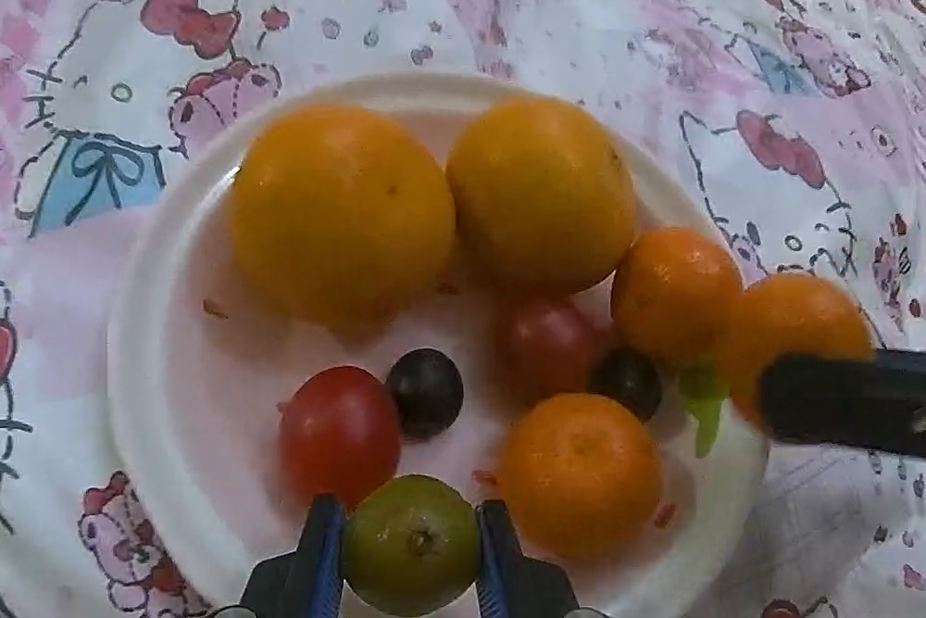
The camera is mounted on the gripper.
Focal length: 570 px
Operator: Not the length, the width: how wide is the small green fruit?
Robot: 26 millimetres.
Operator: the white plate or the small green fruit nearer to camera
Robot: The small green fruit.
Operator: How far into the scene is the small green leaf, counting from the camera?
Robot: 168 millimetres.
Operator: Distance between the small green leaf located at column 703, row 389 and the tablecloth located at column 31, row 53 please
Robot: 299 millimetres.
